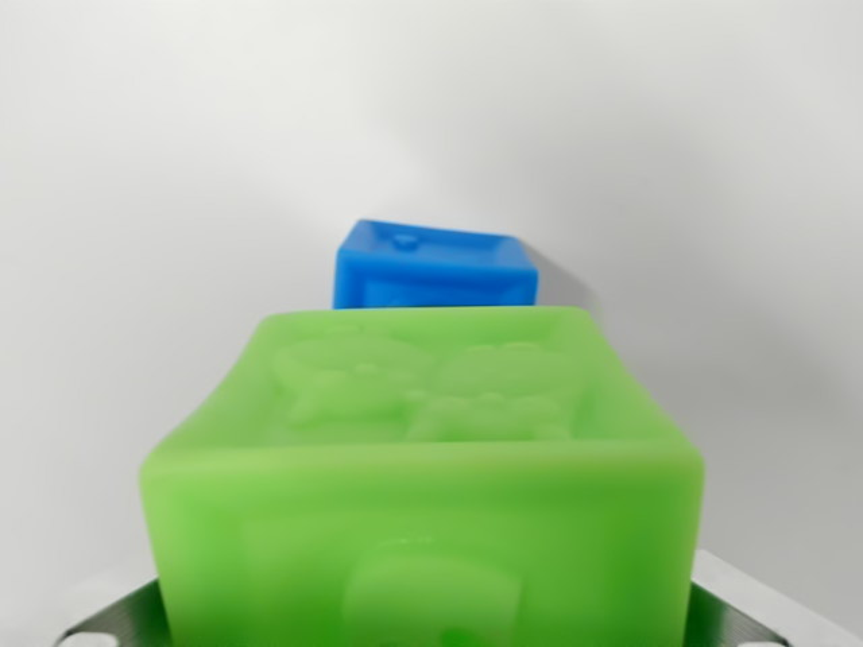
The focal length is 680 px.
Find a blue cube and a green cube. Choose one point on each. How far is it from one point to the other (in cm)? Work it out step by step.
Blue cube: pixel (391, 266), depth ≈ 17.9 cm
Green cube: pixel (426, 477), depth ≈ 6.9 cm
Difference in the image plane ≈ 3.3 cm
Depth difference = 17.9 - 6.9 = 11.0 cm
Straight-line distance = √(difference in the image plane² + depth difference²) = √(3.3² + 11.0²) = 11.5 cm
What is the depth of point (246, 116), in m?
0.218
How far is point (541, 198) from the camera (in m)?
0.224
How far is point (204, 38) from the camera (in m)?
0.212
